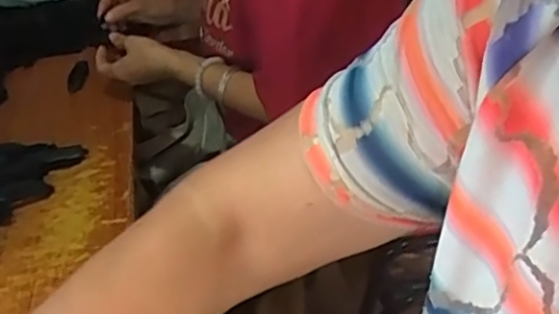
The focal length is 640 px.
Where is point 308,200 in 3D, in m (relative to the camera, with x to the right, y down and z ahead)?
(0.014, 0.022, 0.319)

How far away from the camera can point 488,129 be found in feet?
0.819

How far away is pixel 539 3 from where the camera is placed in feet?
0.772

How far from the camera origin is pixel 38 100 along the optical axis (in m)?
0.846

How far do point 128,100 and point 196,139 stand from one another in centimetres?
15.9

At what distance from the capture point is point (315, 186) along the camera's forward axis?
1.033ft

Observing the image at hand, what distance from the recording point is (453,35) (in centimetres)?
26.5

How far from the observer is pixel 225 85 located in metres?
0.751

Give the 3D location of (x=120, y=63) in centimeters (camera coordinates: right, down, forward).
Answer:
(-20.3, -11.9, 81.1)

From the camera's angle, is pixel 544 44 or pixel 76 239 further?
pixel 76 239

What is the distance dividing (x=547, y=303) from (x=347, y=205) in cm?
10.1

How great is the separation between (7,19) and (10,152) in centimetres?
52.0

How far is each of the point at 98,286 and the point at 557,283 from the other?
0.726ft

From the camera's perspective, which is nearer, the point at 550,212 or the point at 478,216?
the point at 550,212

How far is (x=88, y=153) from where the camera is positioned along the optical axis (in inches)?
29.02

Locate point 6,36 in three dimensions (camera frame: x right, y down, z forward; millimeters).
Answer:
(-477, -212, 1100)

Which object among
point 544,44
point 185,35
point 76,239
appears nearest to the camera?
point 544,44

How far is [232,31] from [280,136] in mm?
434

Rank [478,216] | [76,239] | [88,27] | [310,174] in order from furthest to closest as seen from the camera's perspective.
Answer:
[88,27], [76,239], [310,174], [478,216]

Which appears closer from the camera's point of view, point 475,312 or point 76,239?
point 475,312

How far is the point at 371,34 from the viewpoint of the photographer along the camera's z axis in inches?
27.79

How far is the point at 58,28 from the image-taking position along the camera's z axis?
115.1 cm

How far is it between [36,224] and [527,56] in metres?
0.535
